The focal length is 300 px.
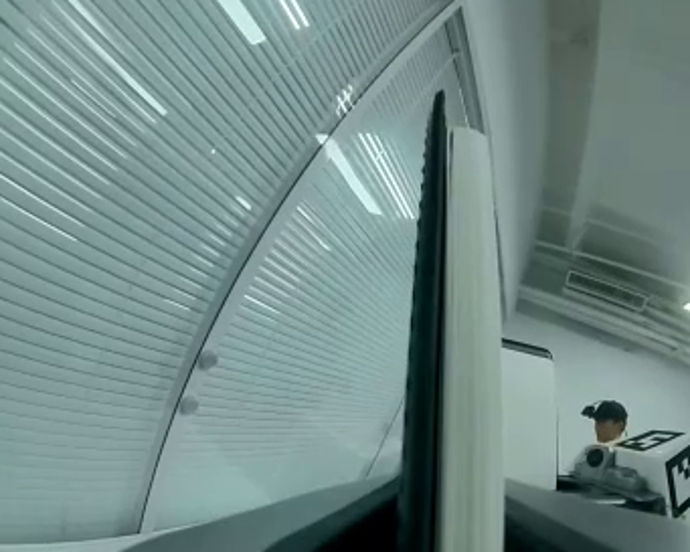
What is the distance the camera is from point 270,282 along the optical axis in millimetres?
764

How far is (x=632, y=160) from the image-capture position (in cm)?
177.4

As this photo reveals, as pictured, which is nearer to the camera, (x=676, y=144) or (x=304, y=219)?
(x=304, y=219)

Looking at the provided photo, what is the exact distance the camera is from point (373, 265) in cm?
107.3

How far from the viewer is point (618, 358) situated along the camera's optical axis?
283.2cm

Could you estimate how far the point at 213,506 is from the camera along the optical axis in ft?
2.41

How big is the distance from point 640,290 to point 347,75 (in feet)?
13.04

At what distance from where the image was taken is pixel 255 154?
0.65 m

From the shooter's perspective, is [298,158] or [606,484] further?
[298,158]

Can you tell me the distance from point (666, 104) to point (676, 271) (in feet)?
7.12

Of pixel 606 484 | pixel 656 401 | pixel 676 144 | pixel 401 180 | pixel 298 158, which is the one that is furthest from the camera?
pixel 656 401

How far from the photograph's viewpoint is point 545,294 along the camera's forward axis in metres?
3.15

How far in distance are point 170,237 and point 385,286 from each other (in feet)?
2.54

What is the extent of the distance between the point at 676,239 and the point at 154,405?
3.93 metres

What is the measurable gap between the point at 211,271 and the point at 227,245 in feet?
0.20

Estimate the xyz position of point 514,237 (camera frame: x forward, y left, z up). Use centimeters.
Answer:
(239.3, -144.4, 38.1)

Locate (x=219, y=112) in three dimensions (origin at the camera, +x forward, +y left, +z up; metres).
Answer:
(0.567, 0.244, 0.307)

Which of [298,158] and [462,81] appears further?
[462,81]

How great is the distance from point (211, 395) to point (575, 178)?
10.509 ft

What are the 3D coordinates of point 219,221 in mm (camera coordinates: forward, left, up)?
(631, 252, 111)

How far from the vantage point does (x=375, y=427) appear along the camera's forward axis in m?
1.47

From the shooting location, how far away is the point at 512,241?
2.36m

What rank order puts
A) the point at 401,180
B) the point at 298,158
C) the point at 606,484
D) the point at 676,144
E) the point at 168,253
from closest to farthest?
the point at 606,484
the point at 168,253
the point at 298,158
the point at 401,180
the point at 676,144
